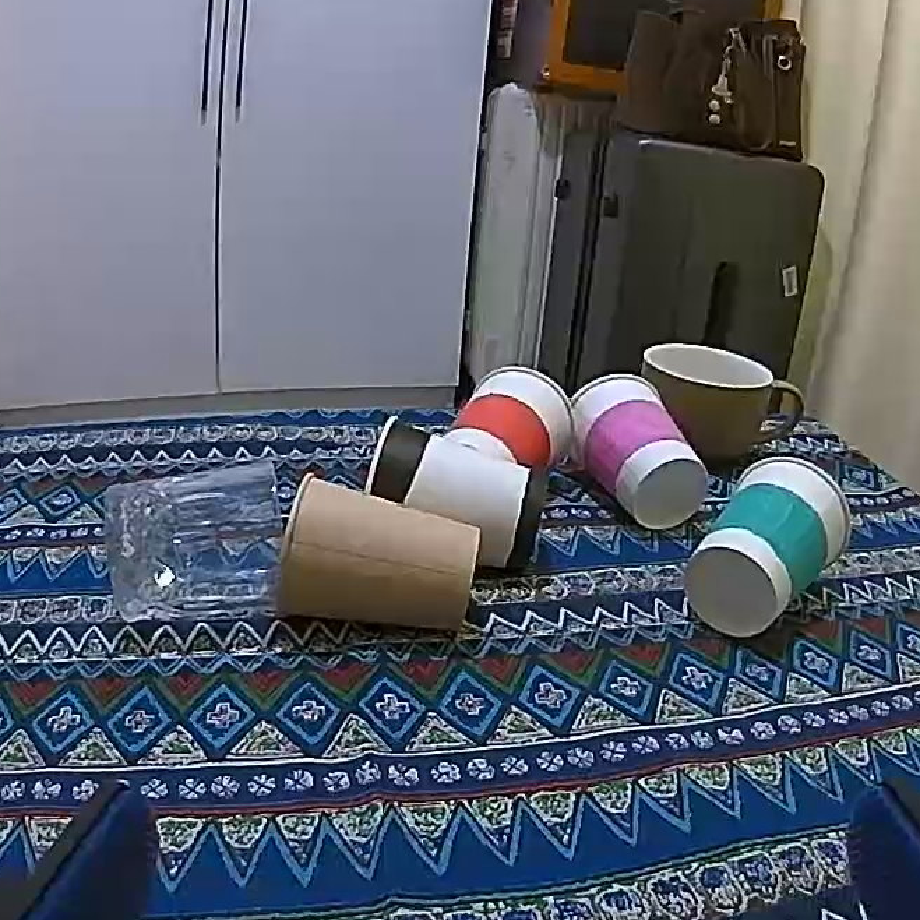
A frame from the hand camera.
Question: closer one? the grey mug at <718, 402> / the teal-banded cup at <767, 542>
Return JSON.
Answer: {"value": "teal-banded cup"}

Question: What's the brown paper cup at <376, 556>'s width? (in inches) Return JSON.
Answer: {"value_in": 2.3}

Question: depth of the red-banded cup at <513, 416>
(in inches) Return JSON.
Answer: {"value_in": 20.3}

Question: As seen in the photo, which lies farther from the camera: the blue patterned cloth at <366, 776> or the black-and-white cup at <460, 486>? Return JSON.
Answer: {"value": "black-and-white cup"}

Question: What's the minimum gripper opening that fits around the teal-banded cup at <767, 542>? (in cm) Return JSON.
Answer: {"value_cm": 6.1}

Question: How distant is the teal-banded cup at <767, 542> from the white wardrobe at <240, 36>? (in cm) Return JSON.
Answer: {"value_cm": 140.7}

